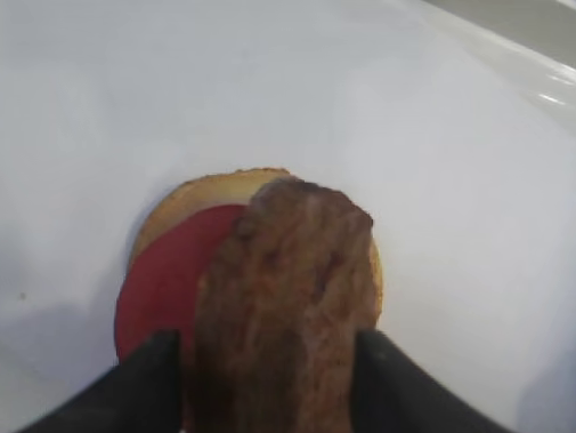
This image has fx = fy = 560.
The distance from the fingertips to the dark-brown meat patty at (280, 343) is 0.8 centimetres.
